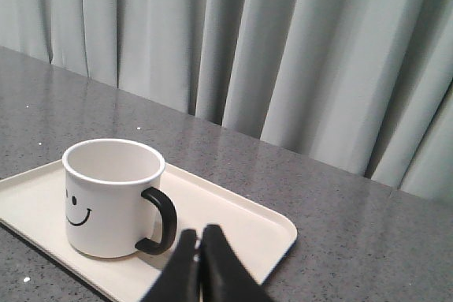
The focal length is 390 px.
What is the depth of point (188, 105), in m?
0.79
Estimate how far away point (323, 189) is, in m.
0.56
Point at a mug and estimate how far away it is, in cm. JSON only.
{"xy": [114, 196], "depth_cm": 32.6}
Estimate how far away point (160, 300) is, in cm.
7.5
